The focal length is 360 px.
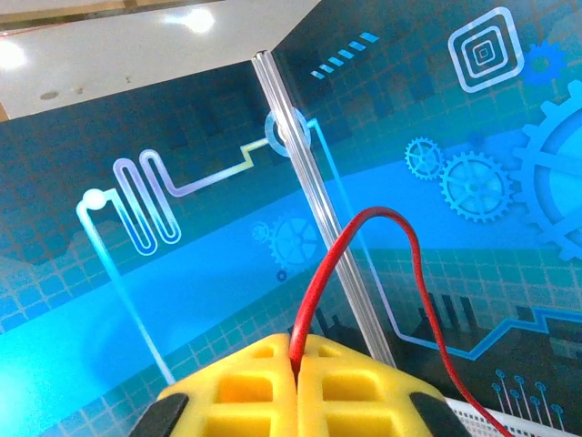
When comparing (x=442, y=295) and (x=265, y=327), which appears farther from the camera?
(x=265, y=327)

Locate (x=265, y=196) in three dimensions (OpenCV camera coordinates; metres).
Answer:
(-0.064, -0.063, 0.867)

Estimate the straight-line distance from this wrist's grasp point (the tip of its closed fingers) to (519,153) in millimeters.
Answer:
549

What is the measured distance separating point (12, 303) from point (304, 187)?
2.107 ft

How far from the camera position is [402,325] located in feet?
2.946

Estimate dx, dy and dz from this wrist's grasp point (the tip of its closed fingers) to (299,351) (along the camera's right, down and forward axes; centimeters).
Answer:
(0.0, -0.6, -1.5)

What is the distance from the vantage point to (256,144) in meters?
0.860

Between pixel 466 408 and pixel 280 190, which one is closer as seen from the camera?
pixel 466 408

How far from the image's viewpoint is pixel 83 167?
678 mm

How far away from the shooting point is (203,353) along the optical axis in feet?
2.531

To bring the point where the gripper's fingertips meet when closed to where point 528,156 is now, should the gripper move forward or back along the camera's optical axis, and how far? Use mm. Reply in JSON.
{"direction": "forward", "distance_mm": 410}

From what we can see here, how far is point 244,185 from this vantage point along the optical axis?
0.840 m

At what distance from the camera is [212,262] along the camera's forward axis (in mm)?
793

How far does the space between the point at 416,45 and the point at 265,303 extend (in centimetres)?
61.5

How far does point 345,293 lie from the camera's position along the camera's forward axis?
3.162 feet

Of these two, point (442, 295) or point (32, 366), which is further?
point (442, 295)

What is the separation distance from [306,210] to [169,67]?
1.475 feet

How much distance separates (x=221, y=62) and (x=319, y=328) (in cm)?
68.5

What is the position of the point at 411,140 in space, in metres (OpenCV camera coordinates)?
(0.219, -0.150, 0.652)

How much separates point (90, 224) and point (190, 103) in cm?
33.0

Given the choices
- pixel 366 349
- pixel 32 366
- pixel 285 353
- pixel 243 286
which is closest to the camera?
pixel 285 353

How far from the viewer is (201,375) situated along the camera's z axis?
2.76 inches

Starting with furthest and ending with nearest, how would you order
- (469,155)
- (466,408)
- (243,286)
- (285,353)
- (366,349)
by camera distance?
1. (366,349)
2. (243,286)
3. (466,408)
4. (469,155)
5. (285,353)

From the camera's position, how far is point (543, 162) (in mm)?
492

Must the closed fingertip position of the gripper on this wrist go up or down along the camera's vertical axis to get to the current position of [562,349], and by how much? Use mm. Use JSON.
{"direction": "down", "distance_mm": 174}

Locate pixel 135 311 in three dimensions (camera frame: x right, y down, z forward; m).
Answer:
(-0.314, 0.180, 0.711)

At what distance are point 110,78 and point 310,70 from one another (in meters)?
0.407
